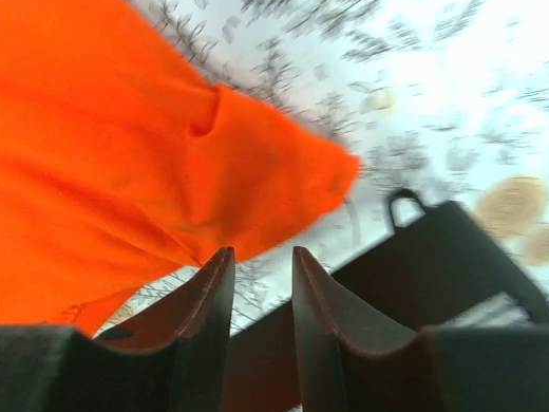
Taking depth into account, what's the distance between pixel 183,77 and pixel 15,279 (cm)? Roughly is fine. roughly 12 centimetres
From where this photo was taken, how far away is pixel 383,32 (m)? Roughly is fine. roughly 0.15 metres
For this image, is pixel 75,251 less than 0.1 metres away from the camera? no
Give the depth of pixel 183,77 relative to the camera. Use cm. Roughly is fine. roughly 14 centimetres
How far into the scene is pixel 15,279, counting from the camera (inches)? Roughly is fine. roughly 7 inches
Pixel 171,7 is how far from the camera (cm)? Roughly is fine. roughly 14 centimetres
